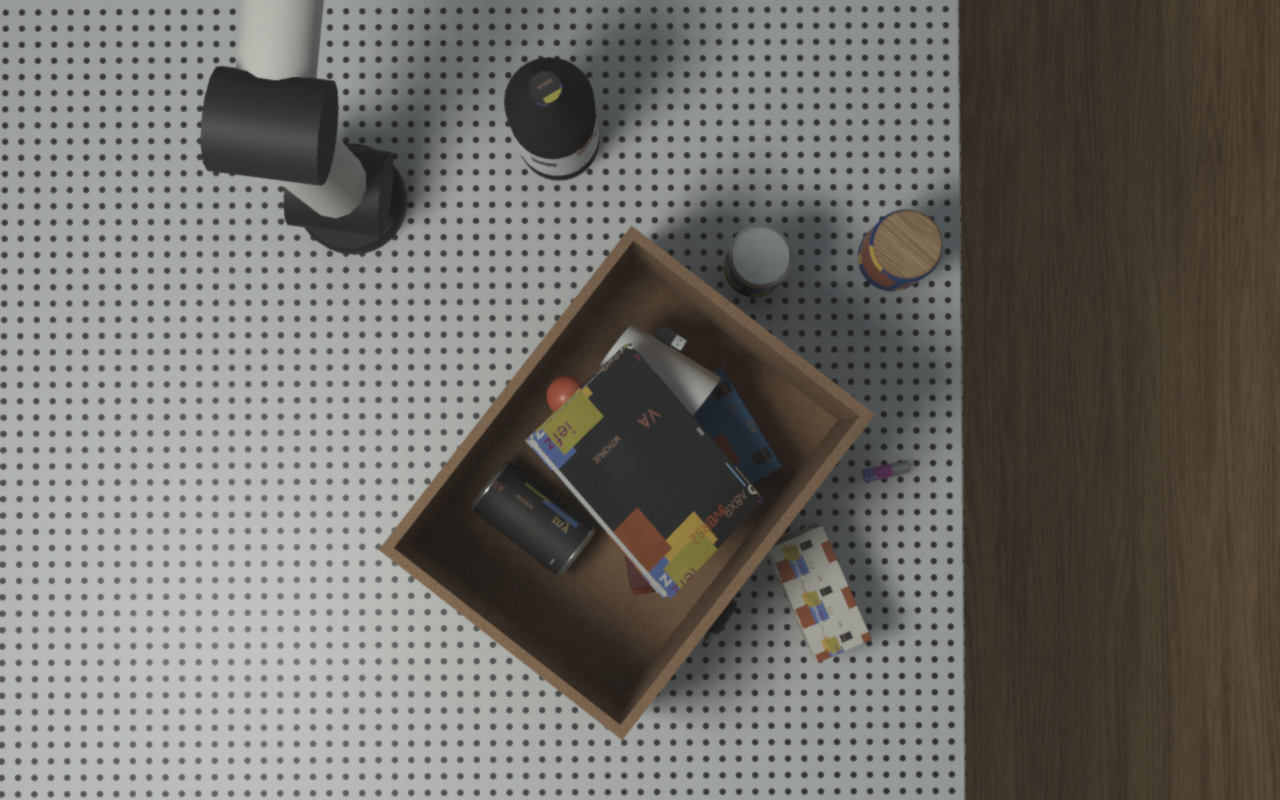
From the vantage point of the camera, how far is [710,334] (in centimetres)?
213.1

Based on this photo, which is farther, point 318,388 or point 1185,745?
point 1185,745

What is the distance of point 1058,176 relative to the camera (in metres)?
2.774

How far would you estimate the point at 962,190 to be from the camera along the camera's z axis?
277.3 centimetres

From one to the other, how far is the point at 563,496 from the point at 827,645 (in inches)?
12.84

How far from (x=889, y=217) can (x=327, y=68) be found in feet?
2.086

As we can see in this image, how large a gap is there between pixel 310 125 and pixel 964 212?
1.370m

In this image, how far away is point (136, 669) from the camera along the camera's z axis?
2.124 metres

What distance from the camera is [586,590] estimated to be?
2123mm

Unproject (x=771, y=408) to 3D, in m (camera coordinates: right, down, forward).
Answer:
(0.142, 0.009, 2.129)

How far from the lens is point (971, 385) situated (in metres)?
2.765

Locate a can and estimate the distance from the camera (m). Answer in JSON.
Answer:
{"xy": [758, 260], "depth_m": 2.014}

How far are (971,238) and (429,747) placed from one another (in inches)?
44.32

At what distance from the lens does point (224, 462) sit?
2130mm

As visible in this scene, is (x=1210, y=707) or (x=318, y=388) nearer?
(x=318, y=388)

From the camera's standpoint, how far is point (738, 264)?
2.014 metres

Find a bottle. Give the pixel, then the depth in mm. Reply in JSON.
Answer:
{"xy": [553, 118], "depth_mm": 1868}

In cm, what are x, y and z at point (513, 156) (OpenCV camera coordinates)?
(-13.8, -26.5, 213.9)

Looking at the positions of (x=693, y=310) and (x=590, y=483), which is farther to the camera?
(x=693, y=310)
